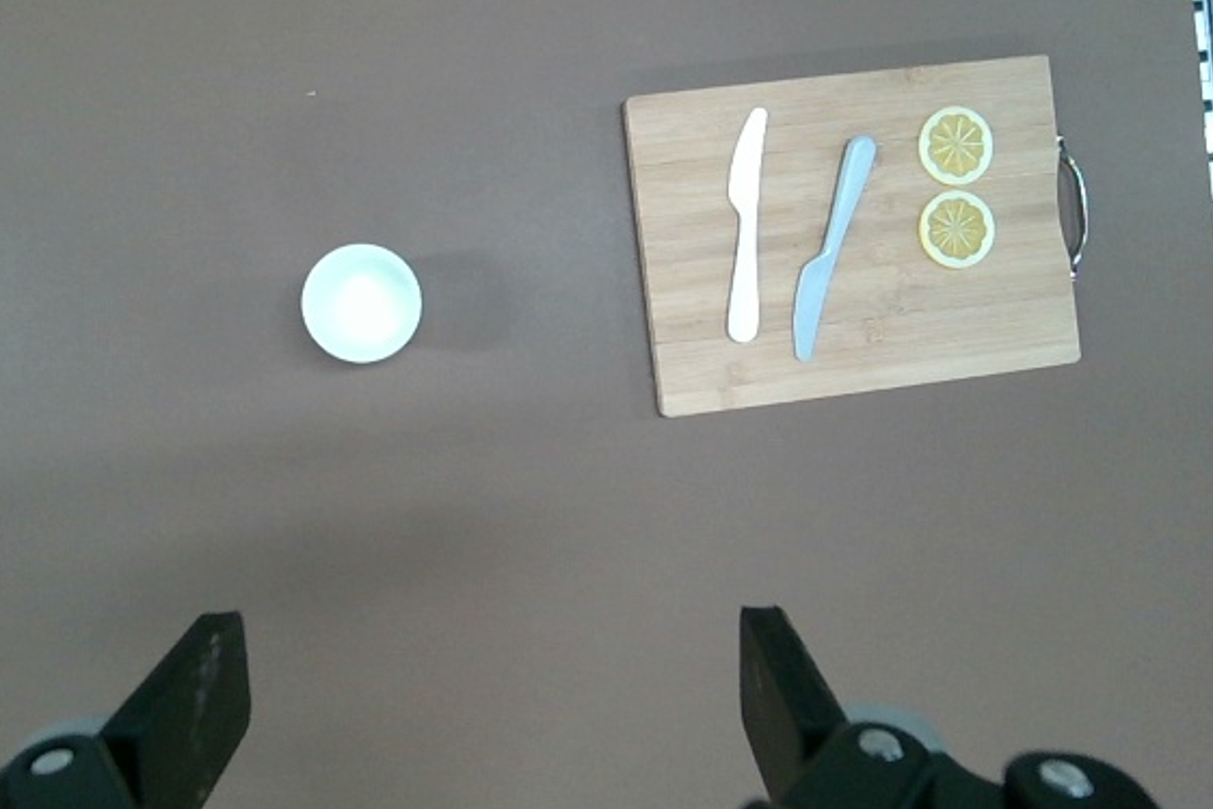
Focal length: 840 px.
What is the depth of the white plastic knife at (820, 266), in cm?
61.8
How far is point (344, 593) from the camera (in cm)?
61.9
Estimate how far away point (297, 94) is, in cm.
61.2
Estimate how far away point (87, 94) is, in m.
0.60
